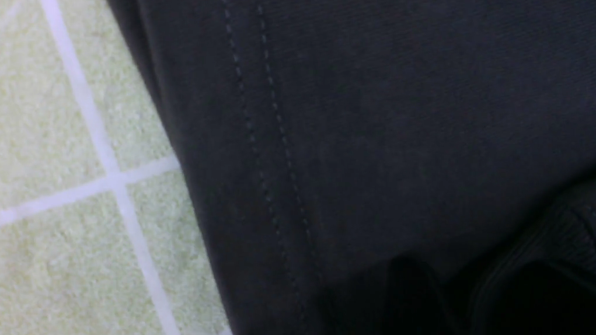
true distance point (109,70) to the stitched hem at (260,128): 2.9 cm
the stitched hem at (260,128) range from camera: 10.0 cm
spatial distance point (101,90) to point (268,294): 5.1 cm
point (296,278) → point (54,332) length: 4.7 cm
